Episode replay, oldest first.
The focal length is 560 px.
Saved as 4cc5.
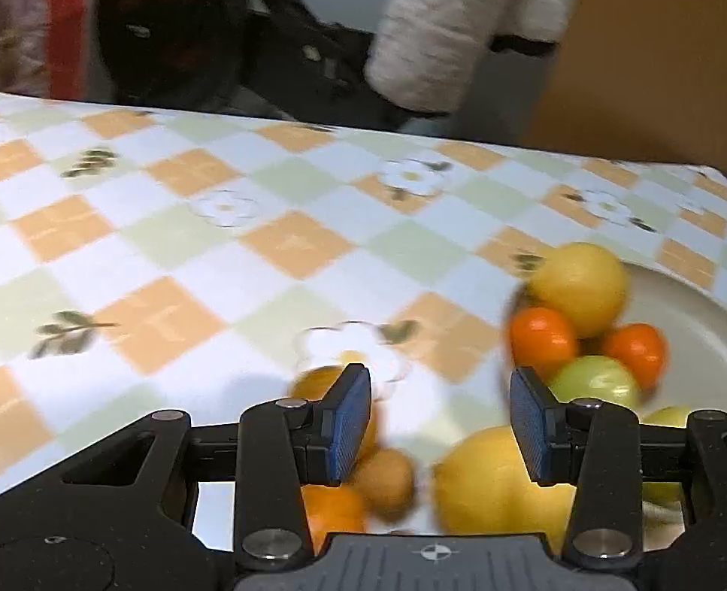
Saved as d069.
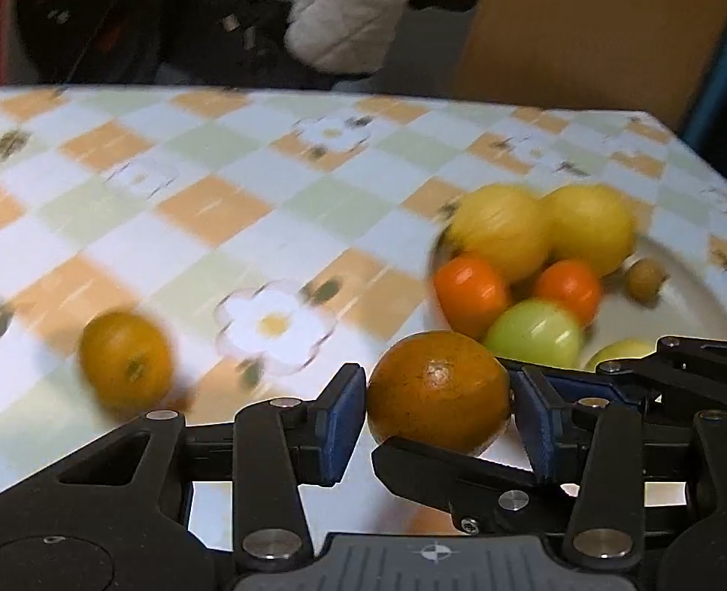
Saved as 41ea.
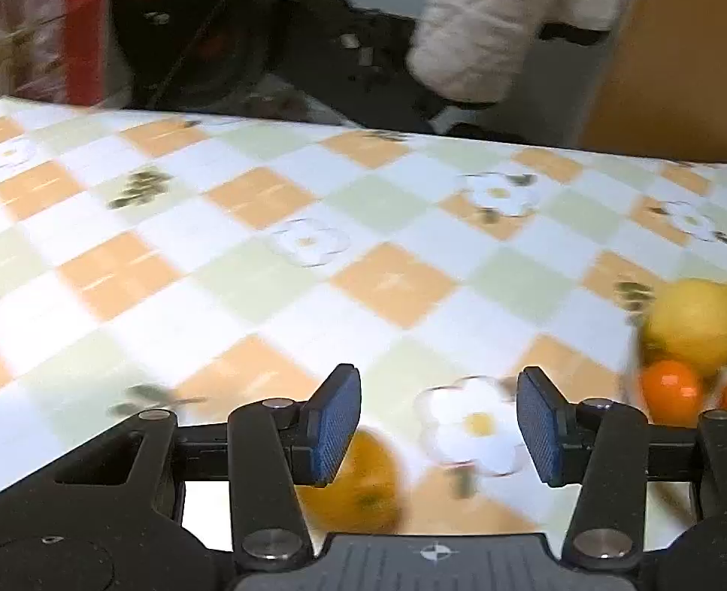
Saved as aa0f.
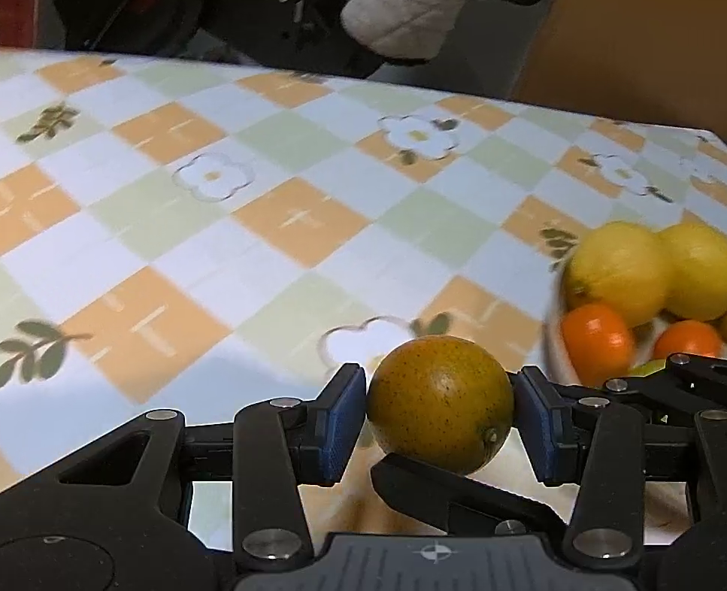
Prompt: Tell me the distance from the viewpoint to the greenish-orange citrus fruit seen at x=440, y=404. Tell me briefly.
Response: Estimated at 0.142 m.

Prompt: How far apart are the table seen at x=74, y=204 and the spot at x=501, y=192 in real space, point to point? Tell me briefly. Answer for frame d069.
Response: Around 0.253 m, point to point.

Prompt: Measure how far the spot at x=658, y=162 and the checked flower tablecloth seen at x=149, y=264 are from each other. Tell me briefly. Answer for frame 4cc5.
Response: Roughly 0.635 m in a straight line.

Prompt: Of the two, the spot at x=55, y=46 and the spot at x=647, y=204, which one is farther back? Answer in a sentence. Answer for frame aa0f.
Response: The farther one is the spot at x=55, y=46.

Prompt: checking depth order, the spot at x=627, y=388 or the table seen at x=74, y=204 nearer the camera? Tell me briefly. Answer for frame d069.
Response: Should be the spot at x=627, y=388.

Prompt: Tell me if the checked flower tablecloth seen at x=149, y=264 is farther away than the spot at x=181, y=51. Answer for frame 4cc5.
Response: no

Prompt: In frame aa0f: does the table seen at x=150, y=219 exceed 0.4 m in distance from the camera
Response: no

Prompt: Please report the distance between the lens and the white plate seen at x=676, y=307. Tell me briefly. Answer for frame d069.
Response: Looks like 0.319 m.

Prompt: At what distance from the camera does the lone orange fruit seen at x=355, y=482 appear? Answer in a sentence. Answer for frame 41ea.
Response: The depth is 0.189 m.

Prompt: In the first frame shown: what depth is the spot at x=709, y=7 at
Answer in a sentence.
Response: The spot at x=709, y=7 sits about 0.508 m away.

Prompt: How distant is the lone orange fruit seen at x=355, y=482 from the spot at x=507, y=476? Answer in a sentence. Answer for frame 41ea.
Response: My estimate is 0.086 m.

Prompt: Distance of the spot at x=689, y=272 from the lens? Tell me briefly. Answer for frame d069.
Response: Roughly 0.322 m.

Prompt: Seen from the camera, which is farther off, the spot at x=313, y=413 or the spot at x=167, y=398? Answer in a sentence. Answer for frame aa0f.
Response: The farther one is the spot at x=167, y=398.

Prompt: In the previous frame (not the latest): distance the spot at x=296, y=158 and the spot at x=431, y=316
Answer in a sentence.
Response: I'd say 0.166 m.

